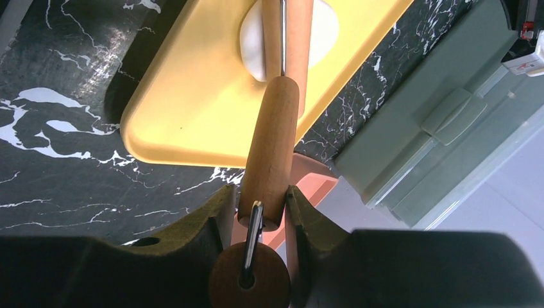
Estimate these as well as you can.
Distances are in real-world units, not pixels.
point x=527, y=174 ↔ point x=102, y=15 distance:
79 cm
point x=442, y=51 ↔ point x=319, y=96 distance:
32 cm
point x=111, y=45 ↔ point x=429, y=85 distance:
51 cm
larger camera distance point x=527, y=174 or point x=409, y=206:
point x=527, y=174
point x=442, y=51 z-depth:
49 cm
distance camera to point x=102, y=15:
13 cm
more distant: point x=319, y=96 or point x=111, y=45:
point x=319, y=96
